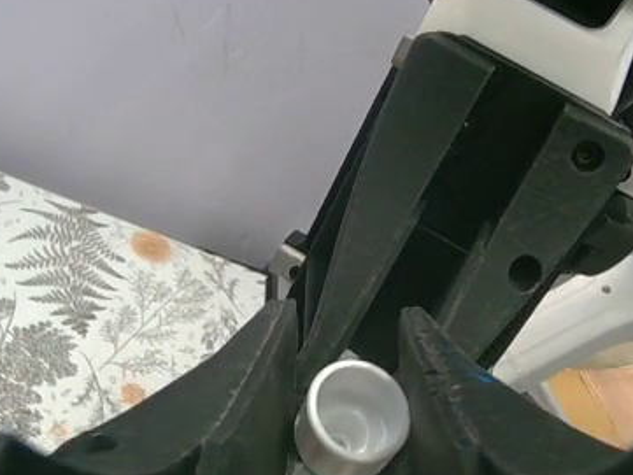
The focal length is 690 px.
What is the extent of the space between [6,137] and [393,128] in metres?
0.582

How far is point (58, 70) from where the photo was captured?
0.623m

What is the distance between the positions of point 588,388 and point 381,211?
787mm

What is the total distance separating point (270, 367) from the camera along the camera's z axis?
105 mm

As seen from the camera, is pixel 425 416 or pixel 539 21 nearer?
pixel 425 416

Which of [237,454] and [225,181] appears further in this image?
[225,181]

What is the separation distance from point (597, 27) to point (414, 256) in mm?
79

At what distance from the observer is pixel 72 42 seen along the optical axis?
23.98 inches

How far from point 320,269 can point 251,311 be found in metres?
0.491

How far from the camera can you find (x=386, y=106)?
6.86 inches

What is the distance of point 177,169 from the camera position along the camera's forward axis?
69.1cm

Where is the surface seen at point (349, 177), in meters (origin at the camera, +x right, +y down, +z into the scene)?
(0.010, -0.017, 0.199)

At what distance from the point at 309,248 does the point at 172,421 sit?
142 millimetres

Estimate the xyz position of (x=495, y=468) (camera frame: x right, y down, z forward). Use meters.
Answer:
(0.016, 0.021, 0.061)

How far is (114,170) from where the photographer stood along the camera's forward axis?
689 millimetres

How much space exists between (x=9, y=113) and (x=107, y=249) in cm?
15.6

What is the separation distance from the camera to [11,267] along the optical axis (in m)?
0.575

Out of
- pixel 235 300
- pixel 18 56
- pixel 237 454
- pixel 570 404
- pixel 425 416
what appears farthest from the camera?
pixel 570 404

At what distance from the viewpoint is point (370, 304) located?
0.165 meters

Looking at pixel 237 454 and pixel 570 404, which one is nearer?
pixel 237 454

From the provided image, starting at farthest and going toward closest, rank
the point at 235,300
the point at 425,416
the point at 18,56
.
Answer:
the point at 235,300 → the point at 18,56 → the point at 425,416

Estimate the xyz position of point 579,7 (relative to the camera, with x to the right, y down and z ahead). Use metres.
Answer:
(0.070, -0.061, 0.178)

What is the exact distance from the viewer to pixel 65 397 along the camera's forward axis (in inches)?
20.27
